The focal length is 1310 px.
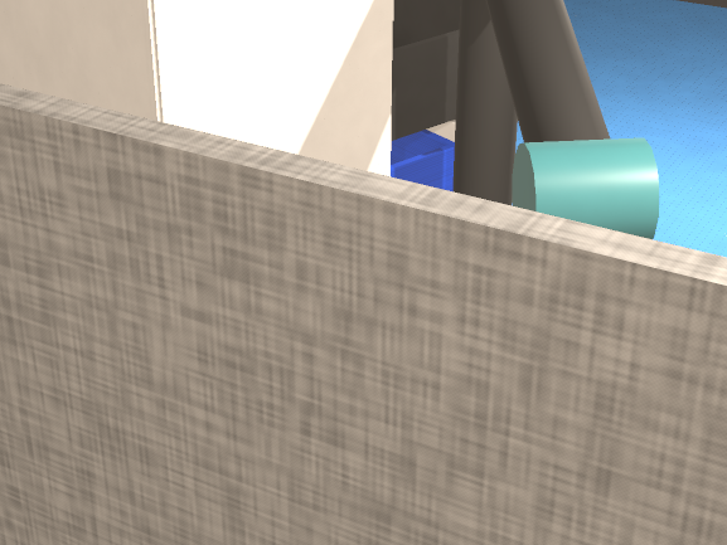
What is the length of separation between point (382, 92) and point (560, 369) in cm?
85.1

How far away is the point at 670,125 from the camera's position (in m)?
2.09

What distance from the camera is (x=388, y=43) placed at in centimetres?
130.0

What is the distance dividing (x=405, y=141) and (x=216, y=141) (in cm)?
96.4

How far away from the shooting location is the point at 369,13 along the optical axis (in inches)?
49.93

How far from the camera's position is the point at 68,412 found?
66.5 cm

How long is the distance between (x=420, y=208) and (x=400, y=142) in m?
1.02

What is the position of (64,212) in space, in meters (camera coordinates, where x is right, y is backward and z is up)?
(-0.138, -0.601, 0.028)

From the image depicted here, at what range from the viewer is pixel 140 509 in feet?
2.20

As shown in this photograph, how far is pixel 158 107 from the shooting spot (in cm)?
115.4

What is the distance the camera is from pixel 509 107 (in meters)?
1.25

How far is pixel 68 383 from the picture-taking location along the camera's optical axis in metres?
0.66

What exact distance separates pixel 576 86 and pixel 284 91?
0.35 metres

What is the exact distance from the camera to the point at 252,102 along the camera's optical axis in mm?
1216

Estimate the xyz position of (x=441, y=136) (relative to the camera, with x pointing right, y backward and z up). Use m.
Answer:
(0.087, -1.467, 0.152)

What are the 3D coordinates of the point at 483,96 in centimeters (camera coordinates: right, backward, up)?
(11.3, -124.2, 16.7)

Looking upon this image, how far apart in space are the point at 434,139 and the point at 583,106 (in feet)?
1.71
